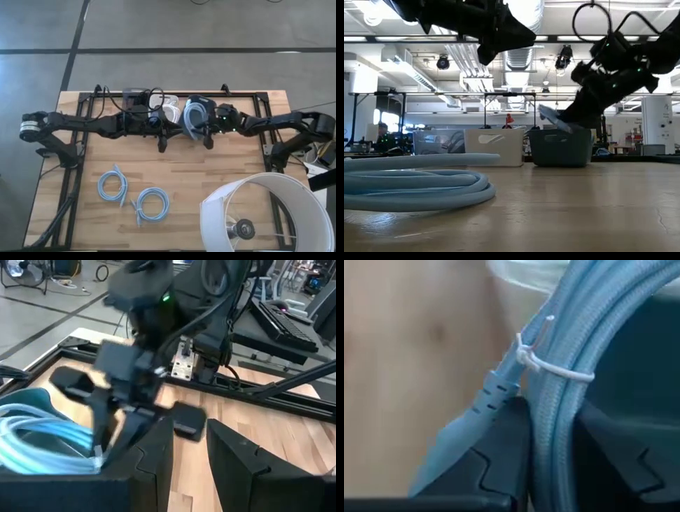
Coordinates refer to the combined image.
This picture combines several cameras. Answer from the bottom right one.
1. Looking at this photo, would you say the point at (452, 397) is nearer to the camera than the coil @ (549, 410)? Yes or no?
no
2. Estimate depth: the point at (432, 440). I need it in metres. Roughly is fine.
~0.22 m
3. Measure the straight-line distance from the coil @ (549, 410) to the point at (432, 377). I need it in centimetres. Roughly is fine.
~17 cm
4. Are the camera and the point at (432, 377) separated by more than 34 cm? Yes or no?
no
